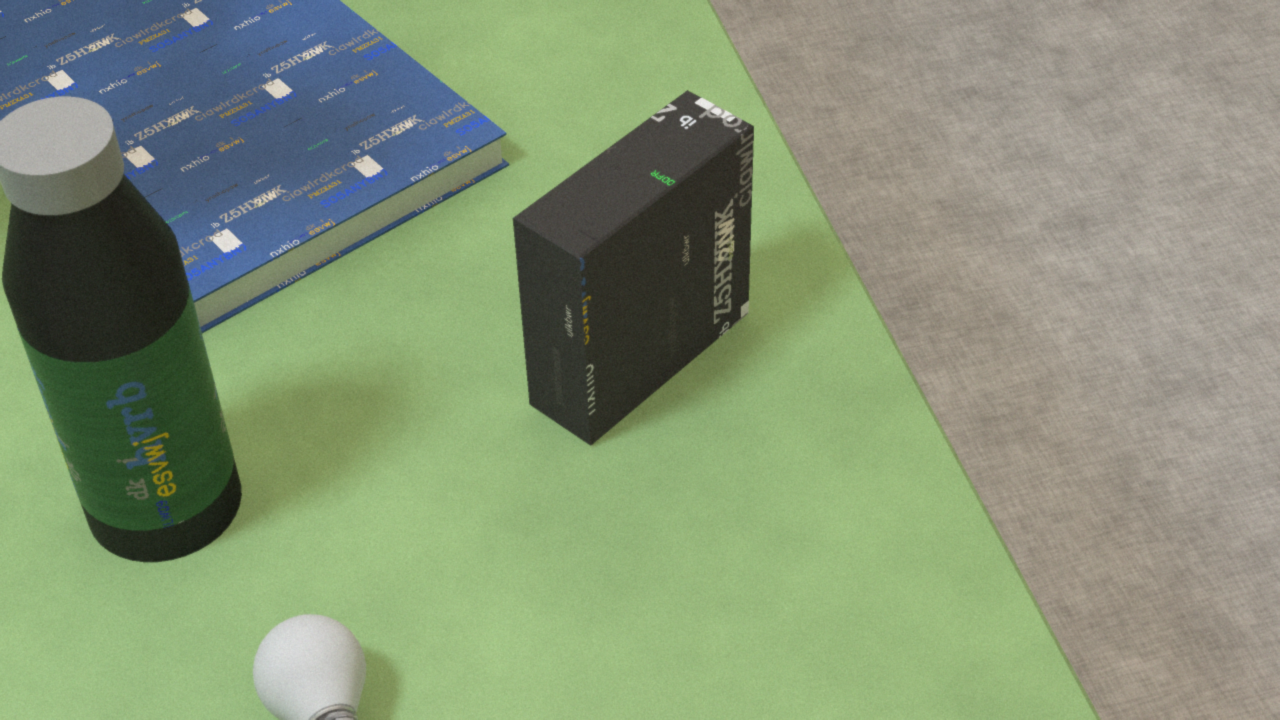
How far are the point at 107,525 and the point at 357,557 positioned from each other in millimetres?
72

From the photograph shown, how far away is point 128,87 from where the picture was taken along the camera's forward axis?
69.5cm

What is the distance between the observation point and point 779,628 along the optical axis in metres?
0.55

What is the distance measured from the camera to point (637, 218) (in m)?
0.55

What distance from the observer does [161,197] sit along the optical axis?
2.144 feet

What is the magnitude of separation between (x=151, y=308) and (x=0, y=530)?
0.379ft

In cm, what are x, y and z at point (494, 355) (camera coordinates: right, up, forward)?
(-4.6, 0.1, 62.1)

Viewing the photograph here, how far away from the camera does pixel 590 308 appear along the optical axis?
1.813ft

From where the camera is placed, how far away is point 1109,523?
4.920 ft

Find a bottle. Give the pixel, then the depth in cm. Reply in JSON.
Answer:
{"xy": [113, 337], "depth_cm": 50.0}

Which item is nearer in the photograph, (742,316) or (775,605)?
(775,605)

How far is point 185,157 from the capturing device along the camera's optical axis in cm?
66.7

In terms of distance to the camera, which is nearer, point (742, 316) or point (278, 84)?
point (742, 316)

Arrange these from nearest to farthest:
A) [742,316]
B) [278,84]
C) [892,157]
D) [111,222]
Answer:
[111,222]
[742,316]
[278,84]
[892,157]

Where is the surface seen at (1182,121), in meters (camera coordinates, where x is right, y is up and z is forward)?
(0.511, 0.225, 1.829)

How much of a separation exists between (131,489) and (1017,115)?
141.6 centimetres

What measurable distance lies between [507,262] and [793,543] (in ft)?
0.49

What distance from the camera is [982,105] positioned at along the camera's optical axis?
1.85 meters
